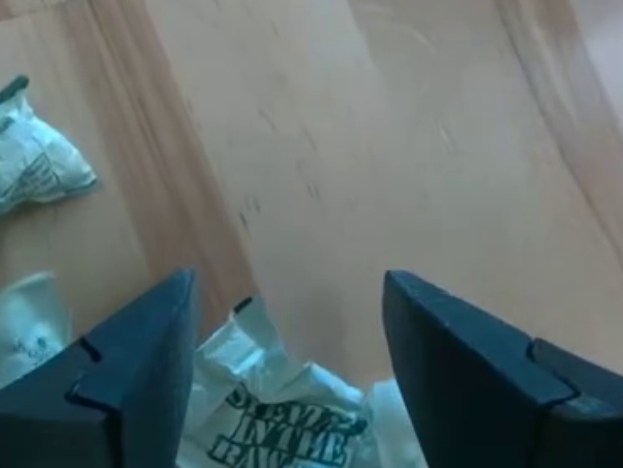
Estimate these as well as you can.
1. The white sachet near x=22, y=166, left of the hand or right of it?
left
